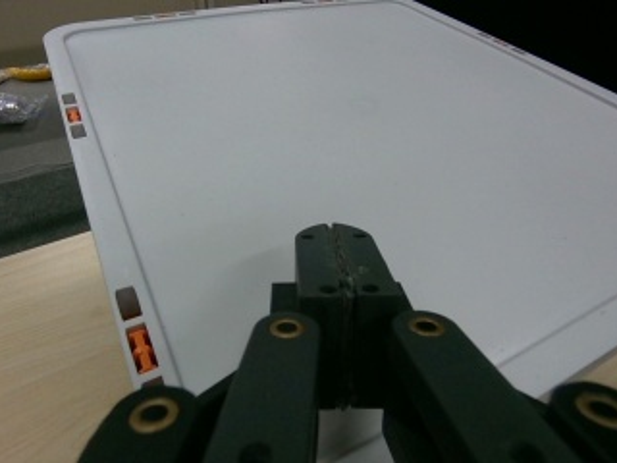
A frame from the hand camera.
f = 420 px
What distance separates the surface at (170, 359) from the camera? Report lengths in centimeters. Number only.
8.9
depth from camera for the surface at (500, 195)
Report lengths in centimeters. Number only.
14.7
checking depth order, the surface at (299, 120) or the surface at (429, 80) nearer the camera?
surface at (299, 120)
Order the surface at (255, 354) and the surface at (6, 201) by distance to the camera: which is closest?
surface at (255, 354)
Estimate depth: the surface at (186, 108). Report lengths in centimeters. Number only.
17.0
